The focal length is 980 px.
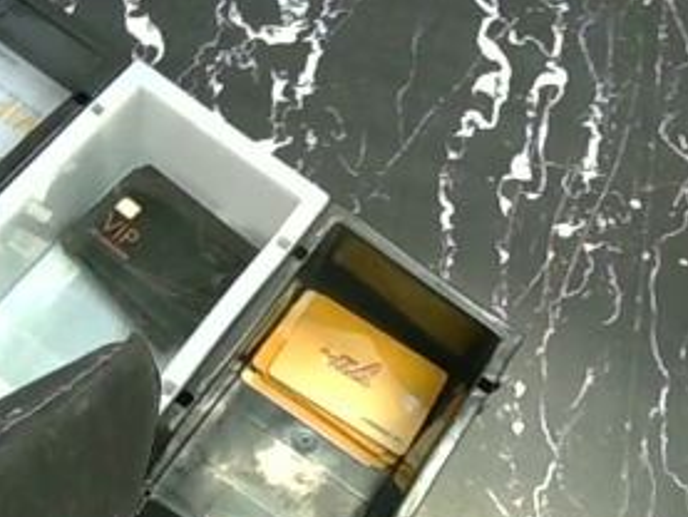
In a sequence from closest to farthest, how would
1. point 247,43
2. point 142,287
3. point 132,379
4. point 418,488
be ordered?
point 132,379, point 418,488, point 142,287, point 247,43

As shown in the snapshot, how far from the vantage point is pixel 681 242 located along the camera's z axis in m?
0.615

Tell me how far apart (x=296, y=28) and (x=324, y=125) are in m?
0.070

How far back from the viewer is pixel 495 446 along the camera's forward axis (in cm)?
54.6

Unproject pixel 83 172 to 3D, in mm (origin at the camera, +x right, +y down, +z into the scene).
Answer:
(-130, -44, 509)

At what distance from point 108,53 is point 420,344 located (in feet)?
0.739

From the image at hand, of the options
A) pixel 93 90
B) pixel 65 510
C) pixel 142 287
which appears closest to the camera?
pixel 65 510

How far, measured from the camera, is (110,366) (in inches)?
5.33

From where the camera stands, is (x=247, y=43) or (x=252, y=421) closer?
(x=252, y=421)

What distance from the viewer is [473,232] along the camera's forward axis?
1.938ft

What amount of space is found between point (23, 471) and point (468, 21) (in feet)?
1.900

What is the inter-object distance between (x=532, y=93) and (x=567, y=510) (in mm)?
268

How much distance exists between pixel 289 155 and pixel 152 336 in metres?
0.138

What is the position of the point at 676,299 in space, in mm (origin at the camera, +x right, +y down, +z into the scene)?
(211, 26, 599)

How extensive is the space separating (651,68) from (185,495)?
41.8 centimetres

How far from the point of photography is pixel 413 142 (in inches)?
23.82

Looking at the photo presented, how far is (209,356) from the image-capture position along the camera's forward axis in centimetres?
45.4

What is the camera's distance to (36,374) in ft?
1.695

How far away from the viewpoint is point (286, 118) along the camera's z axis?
59.6 centimetres

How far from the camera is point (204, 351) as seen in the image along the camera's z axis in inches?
17.94

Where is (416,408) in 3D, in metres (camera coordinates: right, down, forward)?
(0.040, 0.082, 0.532)

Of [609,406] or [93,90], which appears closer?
[93,90]

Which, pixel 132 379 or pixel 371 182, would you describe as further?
pixel 371 182
